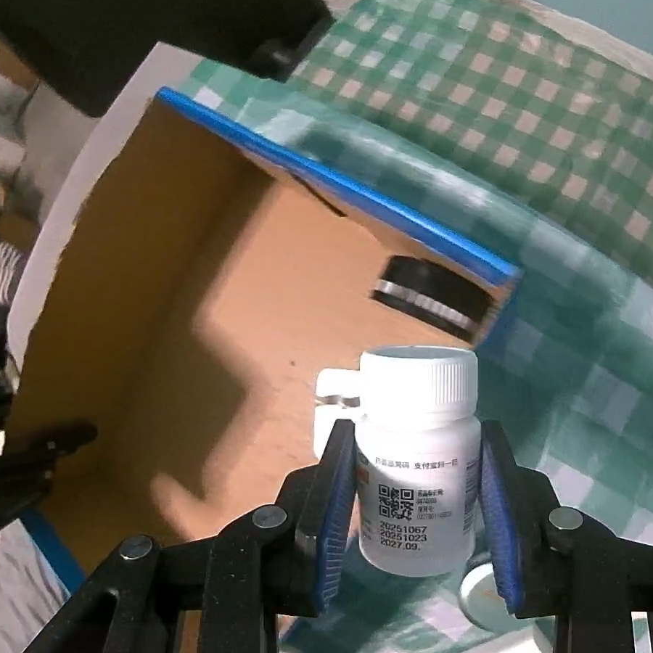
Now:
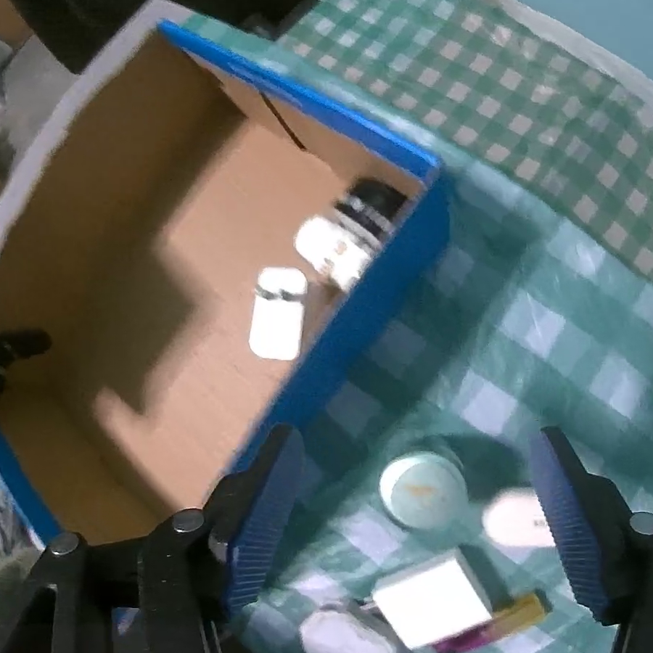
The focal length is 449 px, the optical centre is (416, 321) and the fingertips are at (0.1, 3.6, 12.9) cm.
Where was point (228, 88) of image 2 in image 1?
[249, 155]
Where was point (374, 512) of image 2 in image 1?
[449, 595]
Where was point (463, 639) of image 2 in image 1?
out of view
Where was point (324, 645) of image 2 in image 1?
out of view
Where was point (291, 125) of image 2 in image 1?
[324, 196]
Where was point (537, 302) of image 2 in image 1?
[612, 376]
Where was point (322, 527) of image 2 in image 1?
[397, 609]
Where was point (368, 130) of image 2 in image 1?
[418, 225]
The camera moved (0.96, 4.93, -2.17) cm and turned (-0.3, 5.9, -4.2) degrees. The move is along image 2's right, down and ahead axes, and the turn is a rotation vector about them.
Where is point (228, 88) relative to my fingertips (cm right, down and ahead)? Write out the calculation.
In image 1: (249, 155)
Lens distortion: too large to triangulate
Estimated depth ≈ 26.0 cm
Right of the camera ≈ -12.9 cm
Down from the camera ≈ -16.1 cm
From the fingertips = (right, down, depth) - fingertips = (-12.9, -16.1, 26.0) - (0.1, 3.6, 12.9) = (-13.0, -19.7, 13.1) cm
If I closed now, would that point be between the fingertips? no
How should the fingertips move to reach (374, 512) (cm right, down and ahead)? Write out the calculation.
In image 1: (449, 595)
Lens distortion: too large to triangulate
Estimated depth ≈ 27.1 cm
Right of the camera ≈ -2.7 cm
Down from the camera ≈ 12.4 cm
From the fingertips = (right, down, depth) - fingertips = (-2.7, 12.4, 27.1) - (0.1, 3.6, 12.9) = (-2.8, 8.8, 14.2) cm
If I closed now, would that point be between the fingertips? no
